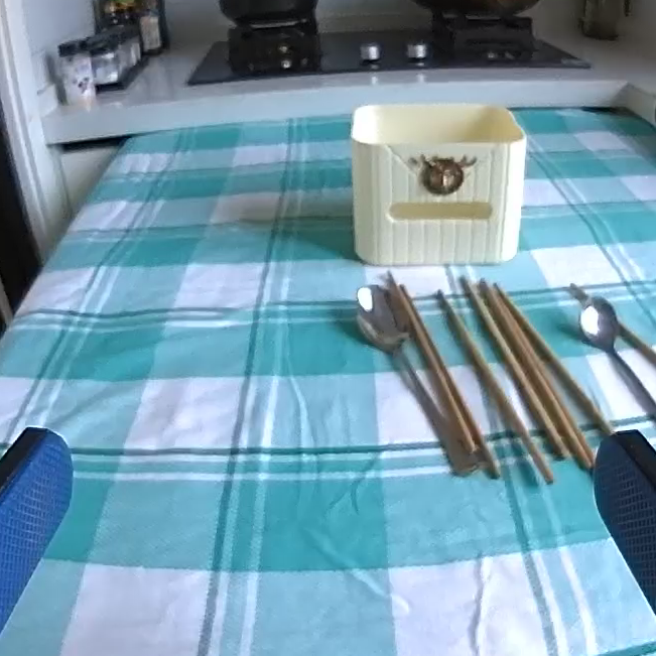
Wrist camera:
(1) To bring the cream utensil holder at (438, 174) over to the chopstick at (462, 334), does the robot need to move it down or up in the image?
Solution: down
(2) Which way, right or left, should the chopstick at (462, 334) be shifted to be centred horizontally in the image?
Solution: left
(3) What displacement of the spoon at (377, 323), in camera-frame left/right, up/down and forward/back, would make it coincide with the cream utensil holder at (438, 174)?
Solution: 59 millimeters right, 127 millimeters up, 53 millimeters forward
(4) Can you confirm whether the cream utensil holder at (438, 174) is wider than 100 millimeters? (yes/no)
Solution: yes
